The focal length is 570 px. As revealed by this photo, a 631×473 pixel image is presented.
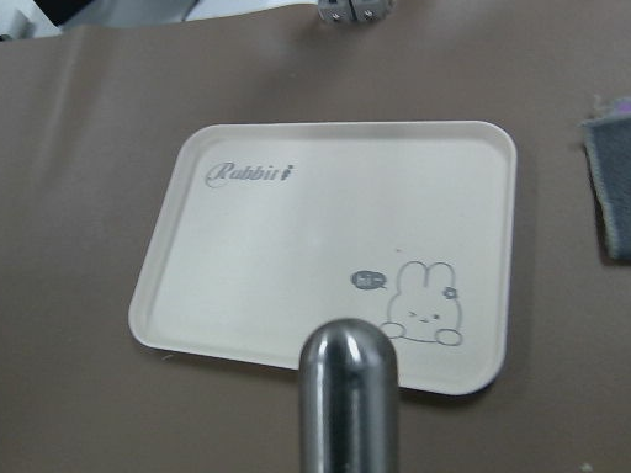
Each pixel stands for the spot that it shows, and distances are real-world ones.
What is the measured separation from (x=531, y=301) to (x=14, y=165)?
0.562 meters

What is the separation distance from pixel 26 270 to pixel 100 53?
0.920ft

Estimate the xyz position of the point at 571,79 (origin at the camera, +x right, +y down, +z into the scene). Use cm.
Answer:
(21.0, -12.9, 47.3)

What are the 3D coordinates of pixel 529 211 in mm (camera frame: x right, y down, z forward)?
(162, -19, 436)

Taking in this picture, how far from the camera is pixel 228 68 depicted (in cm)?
60.0

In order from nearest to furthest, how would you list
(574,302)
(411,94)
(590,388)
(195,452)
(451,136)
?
(590,388) < (574,302) < (195,452) < (451,136) < (411,94)

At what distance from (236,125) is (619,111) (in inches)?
13.01

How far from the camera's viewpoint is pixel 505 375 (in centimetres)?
39.1

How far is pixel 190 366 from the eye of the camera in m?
0.465

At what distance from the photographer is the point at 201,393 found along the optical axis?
17.78 inches

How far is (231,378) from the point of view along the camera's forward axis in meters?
0.450

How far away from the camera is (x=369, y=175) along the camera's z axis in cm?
49.2

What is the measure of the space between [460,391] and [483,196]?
154 mm

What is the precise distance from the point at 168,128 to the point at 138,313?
0.664ft

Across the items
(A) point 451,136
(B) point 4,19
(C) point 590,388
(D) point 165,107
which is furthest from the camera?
(B) point 4,19

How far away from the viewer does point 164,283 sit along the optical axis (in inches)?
19.98

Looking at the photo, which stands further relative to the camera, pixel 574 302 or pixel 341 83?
pixel 341 83

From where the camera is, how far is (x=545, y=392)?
380mm

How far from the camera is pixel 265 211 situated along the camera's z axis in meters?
0.509

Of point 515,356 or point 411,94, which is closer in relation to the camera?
point 515,356

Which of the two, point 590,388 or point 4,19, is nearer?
point 590,388

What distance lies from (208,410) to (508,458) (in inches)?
8.66

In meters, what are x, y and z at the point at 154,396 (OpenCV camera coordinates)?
(-0.132, 0.131, 0.463)
